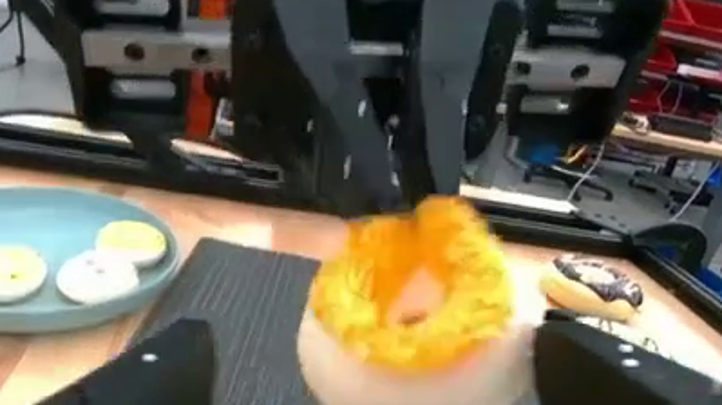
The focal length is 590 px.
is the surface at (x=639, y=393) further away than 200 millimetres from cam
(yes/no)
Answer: no
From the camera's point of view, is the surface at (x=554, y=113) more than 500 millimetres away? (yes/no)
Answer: no
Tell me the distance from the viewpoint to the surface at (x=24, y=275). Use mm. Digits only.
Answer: 334
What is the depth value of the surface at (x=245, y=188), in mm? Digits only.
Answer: 565
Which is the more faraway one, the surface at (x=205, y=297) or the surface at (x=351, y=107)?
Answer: surface at (x=205, y=297)
